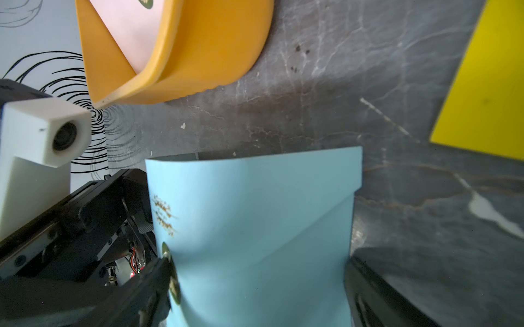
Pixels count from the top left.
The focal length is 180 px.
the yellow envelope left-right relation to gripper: Right
